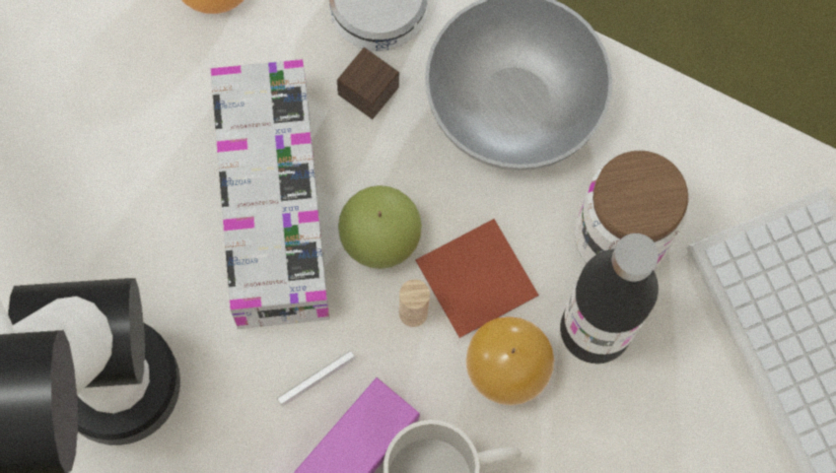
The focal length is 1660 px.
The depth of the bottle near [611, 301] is 1.2m.
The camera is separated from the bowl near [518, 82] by 1.4m.
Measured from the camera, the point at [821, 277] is 1.4m away.
